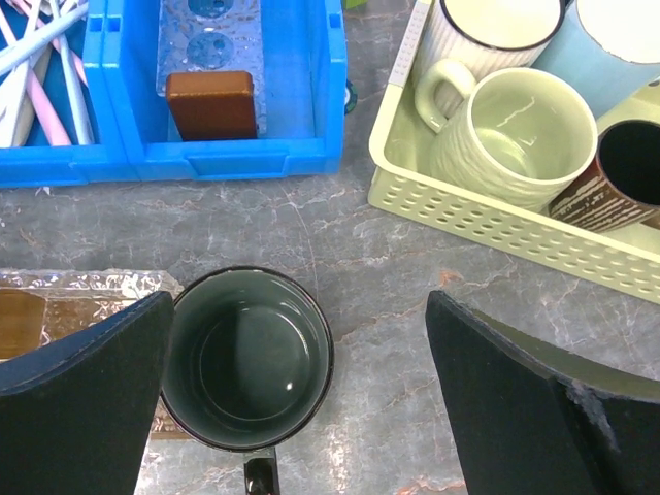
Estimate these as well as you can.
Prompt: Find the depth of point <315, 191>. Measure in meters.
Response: I'd estimate 0.372 m.

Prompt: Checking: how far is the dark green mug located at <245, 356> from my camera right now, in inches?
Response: Estimated at 11.5 in.

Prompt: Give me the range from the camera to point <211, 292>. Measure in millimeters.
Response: About 240 mm.

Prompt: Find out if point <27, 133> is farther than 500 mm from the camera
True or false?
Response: false

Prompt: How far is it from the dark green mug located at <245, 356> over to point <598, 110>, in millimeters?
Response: About 319 mm, straight-line.

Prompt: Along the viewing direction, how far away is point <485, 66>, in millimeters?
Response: I'd estimate 325 mm.

